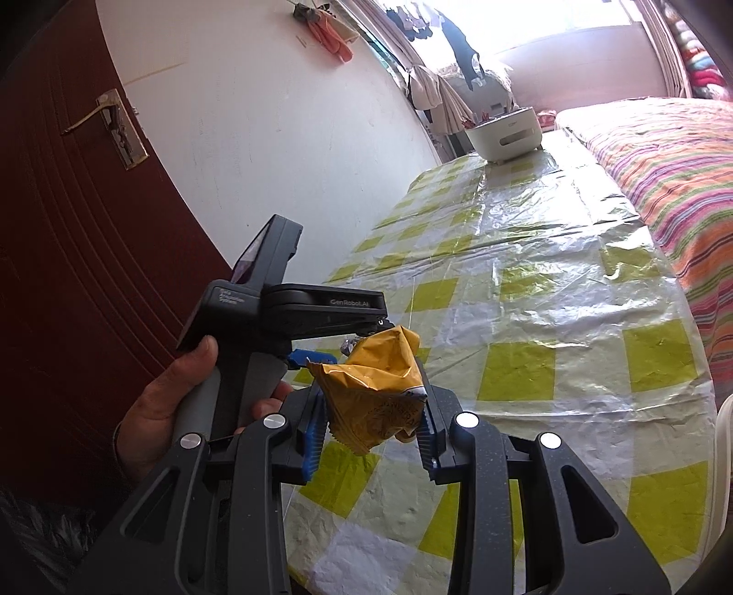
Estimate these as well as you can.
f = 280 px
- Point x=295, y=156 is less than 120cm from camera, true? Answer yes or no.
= yes
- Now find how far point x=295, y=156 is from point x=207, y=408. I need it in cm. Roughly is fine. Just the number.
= 82
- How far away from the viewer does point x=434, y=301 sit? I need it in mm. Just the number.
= 309
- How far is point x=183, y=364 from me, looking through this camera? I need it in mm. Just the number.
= 126
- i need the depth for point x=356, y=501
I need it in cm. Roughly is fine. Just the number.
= 15
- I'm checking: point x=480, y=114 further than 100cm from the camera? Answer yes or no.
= yes
